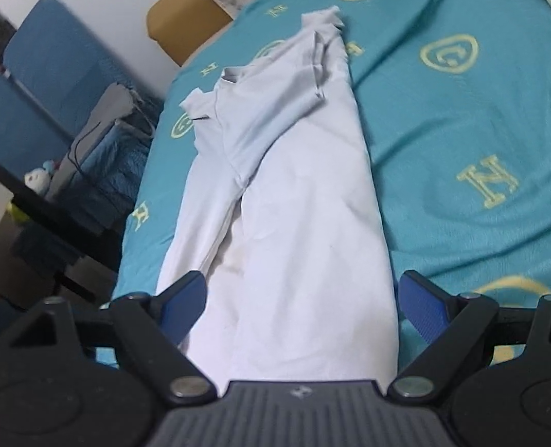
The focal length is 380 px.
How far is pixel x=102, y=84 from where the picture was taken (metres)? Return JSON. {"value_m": 1.241}
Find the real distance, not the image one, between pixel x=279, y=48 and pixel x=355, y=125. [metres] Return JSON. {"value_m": 0.248}
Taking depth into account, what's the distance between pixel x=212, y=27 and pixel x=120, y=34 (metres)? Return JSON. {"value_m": 0.405}
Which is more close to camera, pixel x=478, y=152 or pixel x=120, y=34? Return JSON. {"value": "pixel x=478, y=152"}
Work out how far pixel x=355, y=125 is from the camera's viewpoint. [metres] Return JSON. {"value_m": 0.351}
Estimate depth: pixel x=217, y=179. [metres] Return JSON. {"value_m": 0.448}
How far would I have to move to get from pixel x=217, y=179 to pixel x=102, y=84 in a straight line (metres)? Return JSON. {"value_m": 1.076}
